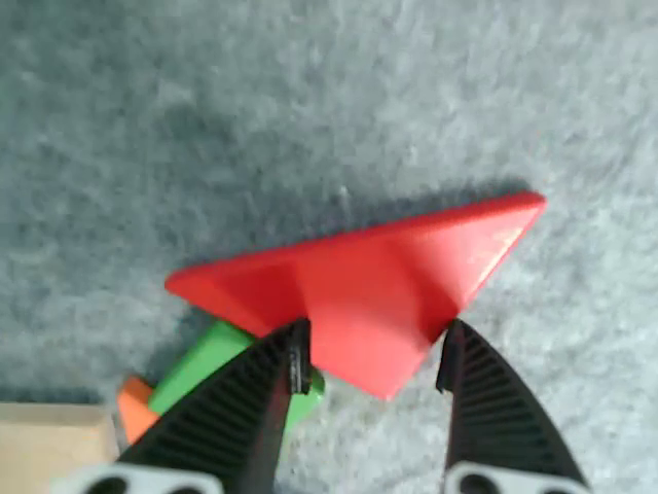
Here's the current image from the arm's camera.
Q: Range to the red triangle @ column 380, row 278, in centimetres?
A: Approximately 11 centimetres
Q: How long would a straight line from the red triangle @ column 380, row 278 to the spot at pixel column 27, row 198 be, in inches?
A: Approximately 4 inches
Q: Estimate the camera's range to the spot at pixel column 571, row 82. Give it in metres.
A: Approximately 0.11 metres
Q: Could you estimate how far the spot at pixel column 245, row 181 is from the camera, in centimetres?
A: Approximately 12 centimetres
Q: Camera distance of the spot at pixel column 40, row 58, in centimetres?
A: Approximately 11 centimetres
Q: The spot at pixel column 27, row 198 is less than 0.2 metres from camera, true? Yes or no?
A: Yes
